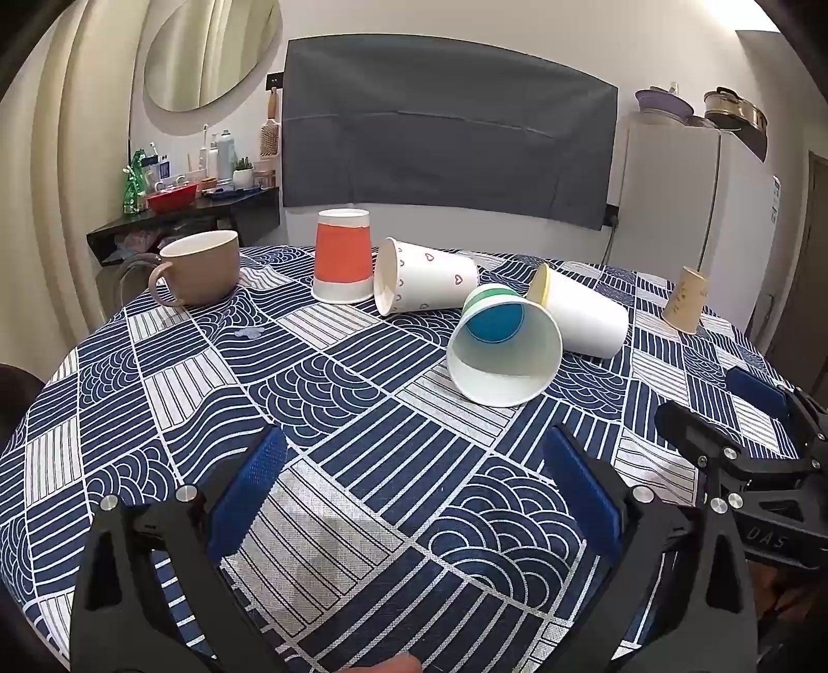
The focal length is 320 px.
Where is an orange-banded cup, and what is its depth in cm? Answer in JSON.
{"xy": [343, 272], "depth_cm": 31.3}
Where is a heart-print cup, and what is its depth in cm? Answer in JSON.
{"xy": [412, 276], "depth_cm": 27.4}
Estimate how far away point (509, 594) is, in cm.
10.1
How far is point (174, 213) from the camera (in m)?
0.654
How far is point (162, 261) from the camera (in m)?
0.260
